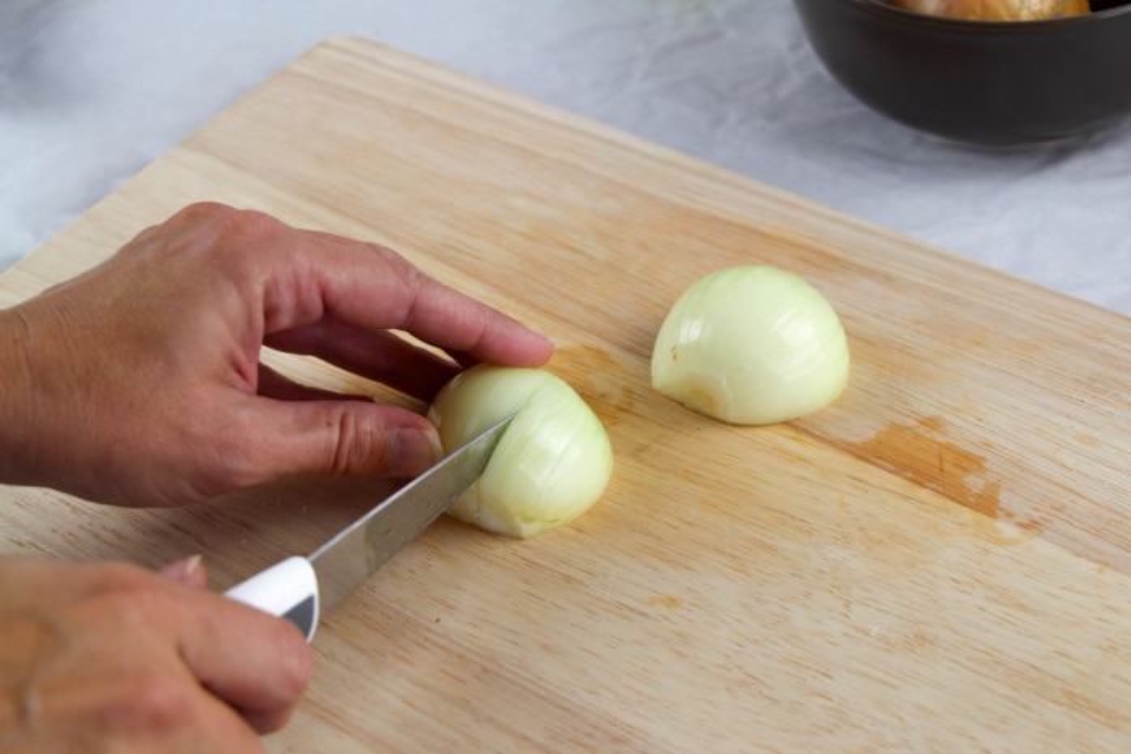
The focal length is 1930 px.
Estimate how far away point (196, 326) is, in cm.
61.1
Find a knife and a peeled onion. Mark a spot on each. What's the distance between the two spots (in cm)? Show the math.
Knife: at (367, 542), depth ≈ 61.0 cm
Peeled onion: at (751, 347), depth ≈ 67.1 cm
Gap across the image ≈ 14.2 cm
Depth gap = 67.1 - 61.0 = 6.1 cm
Distance = √(gap across the image² + depth gap²) = √(14.2² + 6.1²) = 15.5 cm
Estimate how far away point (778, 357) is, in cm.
67.1
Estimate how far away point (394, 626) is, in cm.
63.8
